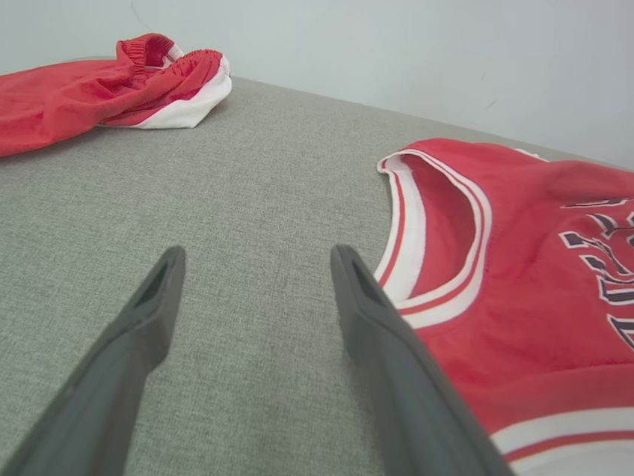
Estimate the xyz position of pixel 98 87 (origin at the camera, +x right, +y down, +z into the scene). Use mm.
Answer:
(-166, -116, 254)

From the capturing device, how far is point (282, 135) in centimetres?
31.4

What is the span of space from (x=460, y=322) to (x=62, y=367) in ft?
0.627

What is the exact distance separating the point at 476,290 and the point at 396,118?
0.268 metres

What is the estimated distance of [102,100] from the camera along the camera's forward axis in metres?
0.252

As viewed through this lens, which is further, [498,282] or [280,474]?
[498,282]

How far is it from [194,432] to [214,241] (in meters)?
0.102

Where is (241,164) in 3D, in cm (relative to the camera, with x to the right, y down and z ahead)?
(-5.6, -5.5, 26.4)

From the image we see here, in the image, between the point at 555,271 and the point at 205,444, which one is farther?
the point at 555,271

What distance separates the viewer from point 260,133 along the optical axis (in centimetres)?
30.8

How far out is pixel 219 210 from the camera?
22.3 centimetres

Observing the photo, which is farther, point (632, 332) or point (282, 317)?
point (632, 332)

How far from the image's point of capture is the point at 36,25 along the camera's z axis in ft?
1.779

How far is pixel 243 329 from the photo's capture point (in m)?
0.173

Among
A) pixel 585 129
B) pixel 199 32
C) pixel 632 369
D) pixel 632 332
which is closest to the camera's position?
pixel 632 369

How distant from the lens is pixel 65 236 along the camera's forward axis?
181mm

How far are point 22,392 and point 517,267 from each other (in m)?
0.269

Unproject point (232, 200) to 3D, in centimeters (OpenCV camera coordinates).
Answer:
(-5.5, -2.5, 23.3)

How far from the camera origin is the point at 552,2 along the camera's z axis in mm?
551

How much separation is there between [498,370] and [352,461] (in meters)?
0.080

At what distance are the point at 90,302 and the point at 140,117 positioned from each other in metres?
0.165

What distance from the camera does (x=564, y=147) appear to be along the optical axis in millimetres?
672

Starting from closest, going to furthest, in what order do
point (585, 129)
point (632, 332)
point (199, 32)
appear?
point (632, 332), point (199, 32), point (585, 129)
